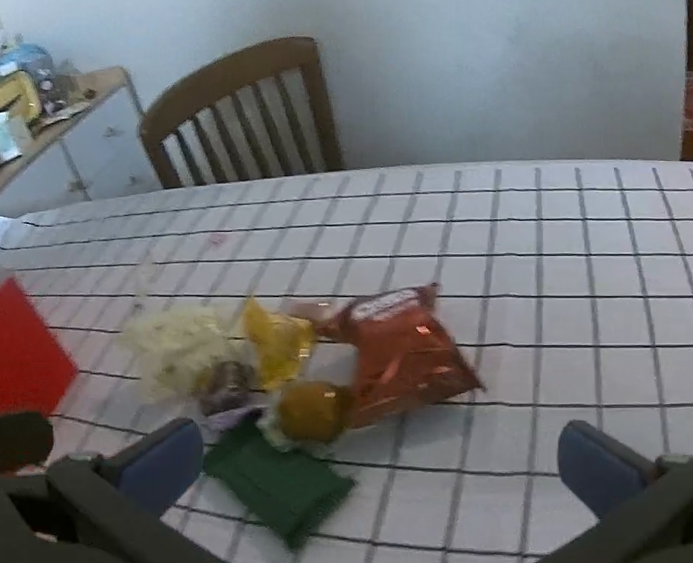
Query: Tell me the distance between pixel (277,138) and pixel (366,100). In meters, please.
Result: I get 0.217 metres.
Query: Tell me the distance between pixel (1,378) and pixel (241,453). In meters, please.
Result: I get 0.201 metres.
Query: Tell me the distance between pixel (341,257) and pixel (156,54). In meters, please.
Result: I get 1.005 metres.
